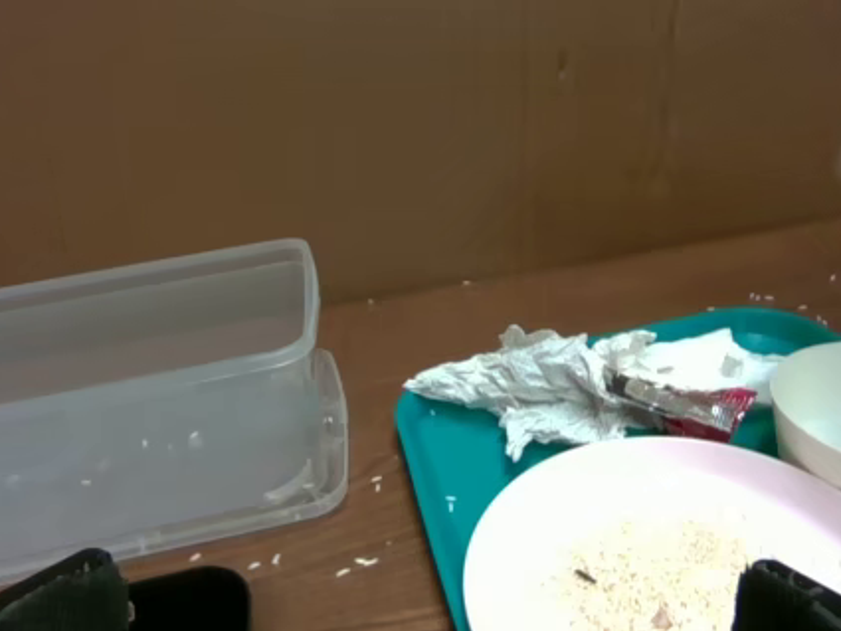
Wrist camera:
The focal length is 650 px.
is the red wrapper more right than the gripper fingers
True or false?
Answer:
true
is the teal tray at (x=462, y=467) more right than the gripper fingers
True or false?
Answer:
true
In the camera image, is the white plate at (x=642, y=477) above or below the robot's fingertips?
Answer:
above
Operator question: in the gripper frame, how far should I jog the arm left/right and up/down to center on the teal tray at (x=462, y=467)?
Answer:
18 millimeters right; 151 millimeters down
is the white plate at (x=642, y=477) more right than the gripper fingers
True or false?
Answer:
true
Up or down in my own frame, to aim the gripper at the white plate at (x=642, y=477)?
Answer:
down
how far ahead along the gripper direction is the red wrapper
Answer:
approximately 225 millimeters
